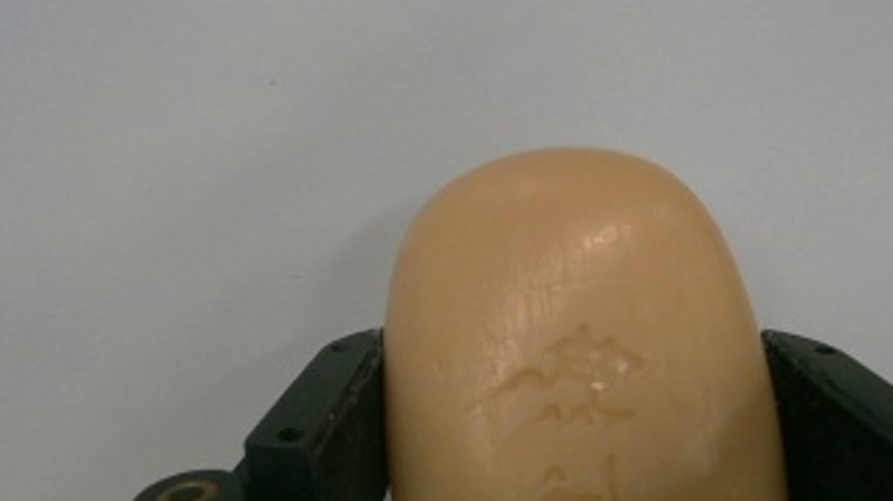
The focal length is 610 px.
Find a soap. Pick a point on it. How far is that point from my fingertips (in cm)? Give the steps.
Where the fingertips would meet: at (562, 378), depth ≈ 11.4 cm
Soap: at (581, 429), depth ≈ 7.6 cm
Forward = object depth − fingertip depth = 7.6 − 11.4 = -3.8 cm
Right of the fingertips ≈ -0.1 cm
Down from the fingertips ≈ 0.4 cm
Straight-line distance = √(forward² + right² + down²) = √((-3.8)² + (-0.1)² + 0.4²) = 3.8 cm
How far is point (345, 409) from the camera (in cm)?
7.5
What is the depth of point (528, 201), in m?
0.086
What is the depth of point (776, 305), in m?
0.131
